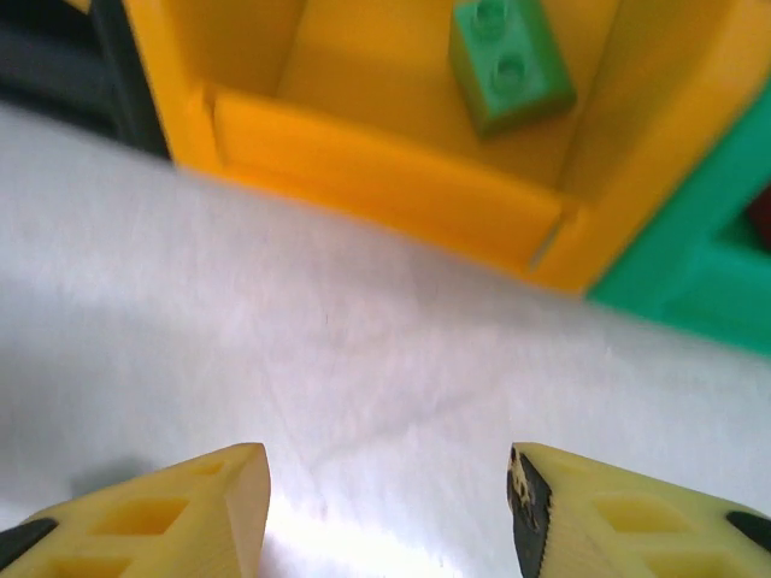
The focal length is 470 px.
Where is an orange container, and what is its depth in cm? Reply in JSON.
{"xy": [322, 101], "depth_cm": 15.8}
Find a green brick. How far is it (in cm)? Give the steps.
Position in the image: (507, 63)
Edges: (455, 76), (556, 42)
Size in the image = √((556 - 455)² + (76 - 42)²) = 107 px
Actual size ≈ 3.0 cm
Depth = focal length · actual size / size in the image = 470 · 3.0 / 107 = 13.2 cm
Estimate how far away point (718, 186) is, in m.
0.089
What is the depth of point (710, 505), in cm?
6.5
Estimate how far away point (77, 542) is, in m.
0.059
